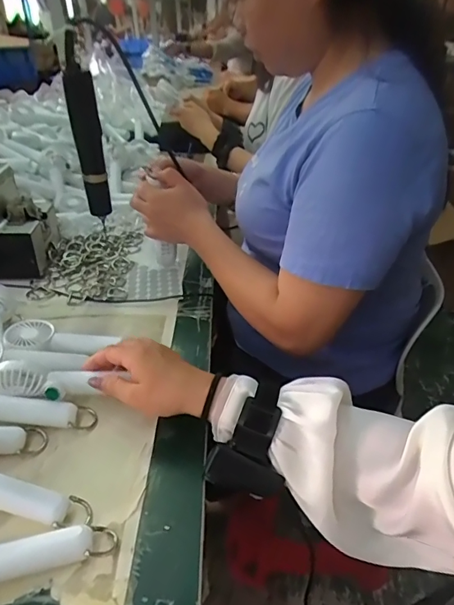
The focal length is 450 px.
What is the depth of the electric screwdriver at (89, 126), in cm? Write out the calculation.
Opposite edges: (68, 29), (103, 224)
Physical size across the line of sight ≈ 26.9 cm
Size in the image = sqrt((103 - 68)^2 + (224 - 29)^2) = 198 px
Distance from the camera = focal length * physical size / size in the image = 450 * 26.9 / 198 = 61.1 cm
